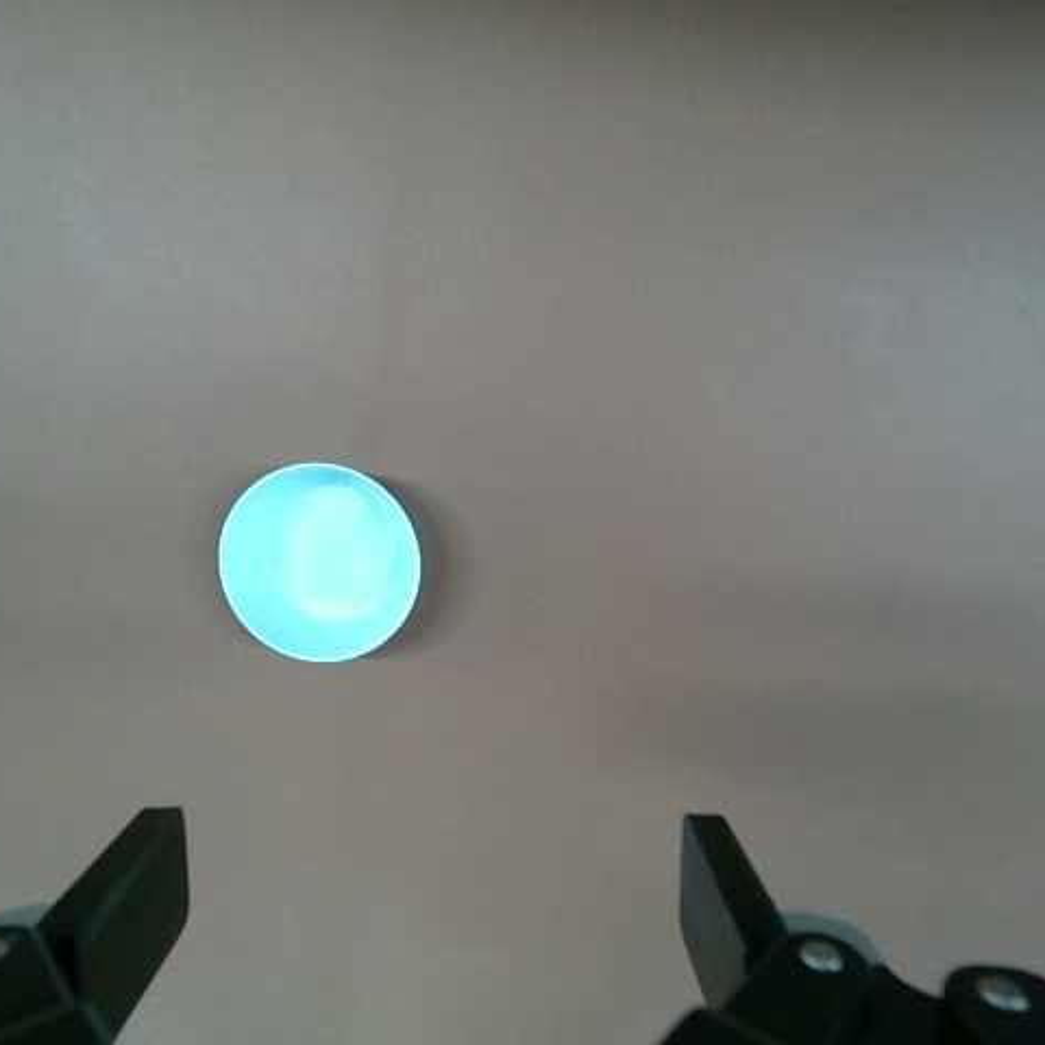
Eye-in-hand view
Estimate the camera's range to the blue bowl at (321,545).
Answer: 0.531 meters.
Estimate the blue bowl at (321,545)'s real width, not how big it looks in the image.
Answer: 0.120 meters.
